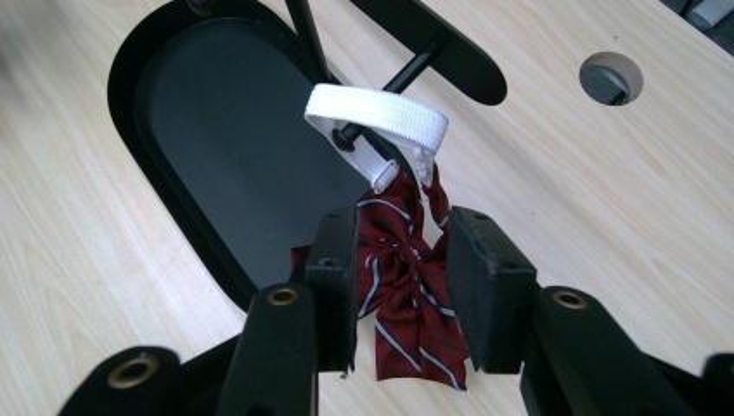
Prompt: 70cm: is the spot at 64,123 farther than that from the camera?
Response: No

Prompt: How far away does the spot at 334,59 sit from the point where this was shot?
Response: 32.1cm

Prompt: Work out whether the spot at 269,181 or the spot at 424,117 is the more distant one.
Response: The spot at 269,181

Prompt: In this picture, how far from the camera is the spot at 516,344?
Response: 7.5cm

